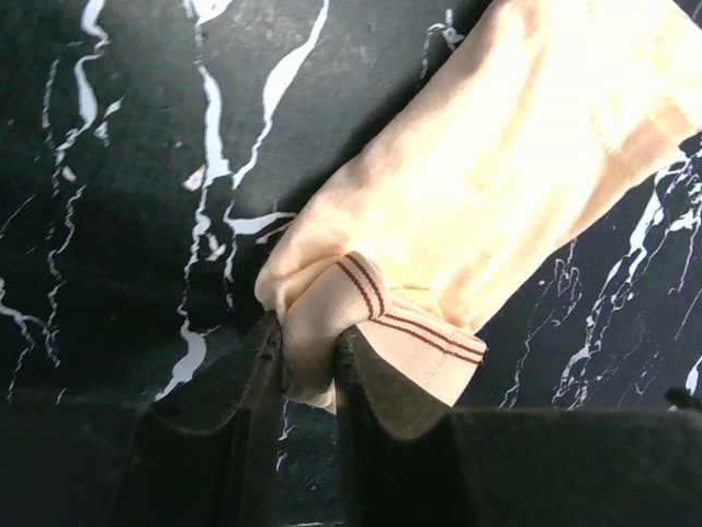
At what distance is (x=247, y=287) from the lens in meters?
0.15

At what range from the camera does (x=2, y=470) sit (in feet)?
0.10

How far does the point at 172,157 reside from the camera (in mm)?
125

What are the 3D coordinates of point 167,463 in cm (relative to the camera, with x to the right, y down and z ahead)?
(-1.5, 1.6, 3.7)

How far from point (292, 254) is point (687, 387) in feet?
1.07

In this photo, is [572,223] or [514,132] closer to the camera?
[514,132]

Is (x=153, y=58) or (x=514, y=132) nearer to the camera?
(x=153, y=58)

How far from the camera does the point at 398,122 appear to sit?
14.5 cm

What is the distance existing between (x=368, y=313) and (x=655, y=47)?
142 mm

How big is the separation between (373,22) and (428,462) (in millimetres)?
131

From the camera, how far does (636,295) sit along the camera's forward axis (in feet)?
0.85

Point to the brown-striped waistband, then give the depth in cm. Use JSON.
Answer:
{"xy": [373, 303], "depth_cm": 13.4}

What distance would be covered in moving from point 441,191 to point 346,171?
0.105 feet

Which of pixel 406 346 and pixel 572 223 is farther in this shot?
pixel 572 223

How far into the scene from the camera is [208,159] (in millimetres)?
130

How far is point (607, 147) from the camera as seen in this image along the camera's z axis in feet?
0.59

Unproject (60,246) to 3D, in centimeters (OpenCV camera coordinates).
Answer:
(-7.7, -0.5, 12.0)

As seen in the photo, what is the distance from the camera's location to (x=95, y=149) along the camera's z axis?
115 mm
